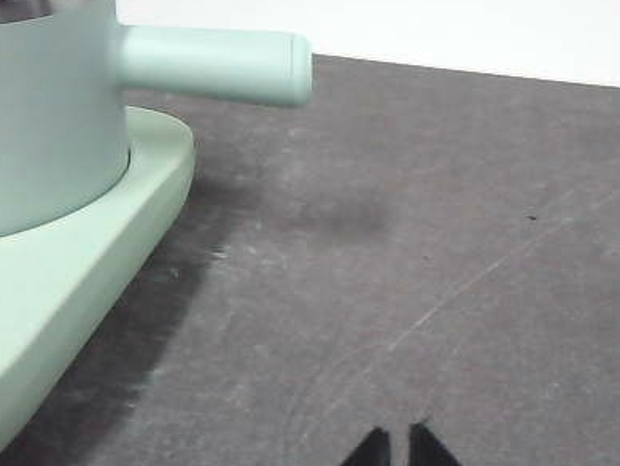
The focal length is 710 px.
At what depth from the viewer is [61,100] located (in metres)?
0.291

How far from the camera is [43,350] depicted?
0.820 ft

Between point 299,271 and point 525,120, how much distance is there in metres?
0.296

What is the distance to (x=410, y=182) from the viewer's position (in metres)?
0.478

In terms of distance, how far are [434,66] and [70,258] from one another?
0.495 metres

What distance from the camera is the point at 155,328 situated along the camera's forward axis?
0.336 meters

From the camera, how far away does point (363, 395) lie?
300 millimetres

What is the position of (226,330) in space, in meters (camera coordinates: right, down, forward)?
(-0.038, 0.045, 0.337)

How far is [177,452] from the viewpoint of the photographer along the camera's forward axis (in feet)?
0.893

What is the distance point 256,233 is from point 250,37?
0.414 ft

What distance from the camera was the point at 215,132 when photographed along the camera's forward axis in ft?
1.747

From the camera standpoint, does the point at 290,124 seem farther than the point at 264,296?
Yes

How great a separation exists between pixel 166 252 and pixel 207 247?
2.2 centimetres

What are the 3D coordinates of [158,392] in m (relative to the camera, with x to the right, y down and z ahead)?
(-0.062, 0.066, 0.301)

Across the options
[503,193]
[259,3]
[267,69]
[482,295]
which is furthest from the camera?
[259,3]

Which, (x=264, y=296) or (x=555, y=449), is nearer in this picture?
(x=555, y=449)

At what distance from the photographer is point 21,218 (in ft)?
0.972

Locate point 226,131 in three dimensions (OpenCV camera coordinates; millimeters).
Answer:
(-59, -73, 537)

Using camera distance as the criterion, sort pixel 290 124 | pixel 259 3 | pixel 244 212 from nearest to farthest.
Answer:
1. pixel 244 212
2. pixel 290 124
3. pixel 259 3

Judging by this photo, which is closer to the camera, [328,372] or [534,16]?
[328,372]

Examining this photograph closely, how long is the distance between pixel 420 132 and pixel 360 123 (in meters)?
0.048

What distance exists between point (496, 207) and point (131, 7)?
442mm

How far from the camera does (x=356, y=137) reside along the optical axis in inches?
21.24
